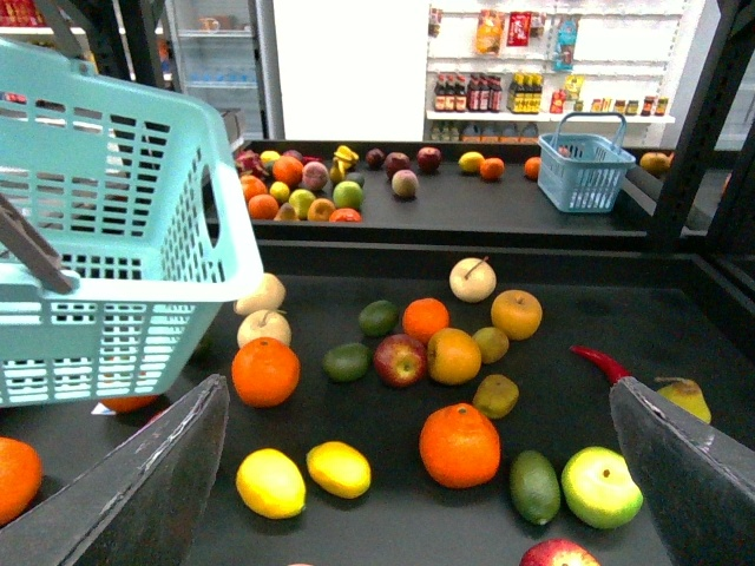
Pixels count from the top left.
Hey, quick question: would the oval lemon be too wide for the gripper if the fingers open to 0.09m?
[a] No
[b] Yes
a
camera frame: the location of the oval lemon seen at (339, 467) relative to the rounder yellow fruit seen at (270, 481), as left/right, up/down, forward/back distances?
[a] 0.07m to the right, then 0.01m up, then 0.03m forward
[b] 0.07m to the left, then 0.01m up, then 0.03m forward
a
